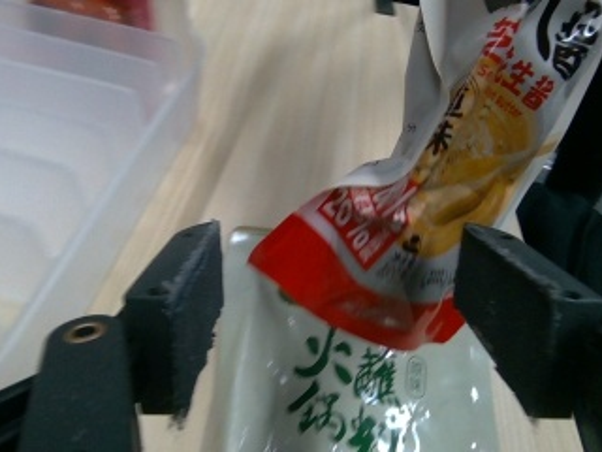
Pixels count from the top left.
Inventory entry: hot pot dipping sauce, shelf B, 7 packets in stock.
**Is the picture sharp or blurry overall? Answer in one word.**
Blurry

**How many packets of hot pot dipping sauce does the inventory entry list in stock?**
7 packets

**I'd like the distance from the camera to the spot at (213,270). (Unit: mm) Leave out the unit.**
93

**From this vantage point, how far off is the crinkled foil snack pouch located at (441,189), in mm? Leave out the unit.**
109

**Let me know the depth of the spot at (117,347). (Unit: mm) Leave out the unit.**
61

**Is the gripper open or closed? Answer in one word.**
Open

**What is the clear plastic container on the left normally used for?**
It is normally used for holding or storing things.

